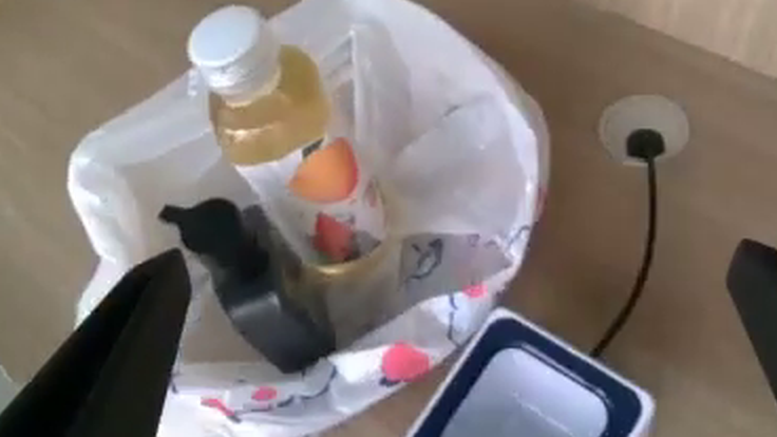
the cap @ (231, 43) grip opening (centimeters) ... 3.8
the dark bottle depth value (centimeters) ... 34.8
